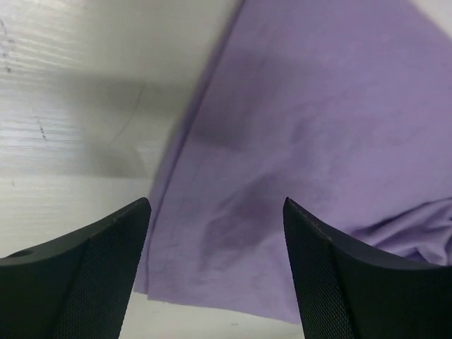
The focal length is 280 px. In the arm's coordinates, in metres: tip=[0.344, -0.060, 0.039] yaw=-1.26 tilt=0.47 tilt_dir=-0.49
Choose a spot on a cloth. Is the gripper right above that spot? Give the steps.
Cloth: pixel (322, 109)
Where the gripper would land: (201, 175)
Error right in the picture ~ 0.079 m
Error up in the picture ~ 0.033 m
Picture right, in the arm's axes = (cos(yaw), sin(yaw)) = (cos(-1.26), sin(-1.26)) = (0.306, -0.952)
Picture up, in the arm's axes = (-sin(yaw), cos(yaw)) = (0.952, 0.306)
Move = error right * picture right + error up * picture up = 0.079 * (0.306, -0.952) + 0.033 * (0.952, 0.306) = (0.056, -0.065) m
New position = tip + move = (0.344, -0.060) + (0.056, -0.065) = (0.400, -0.125) m
Length of the move = sqrt(0.056**2 + (-0.065)**2) = 0.086 m
Lined up (within 0.02 m)? 0.086 >= 0.02, so no
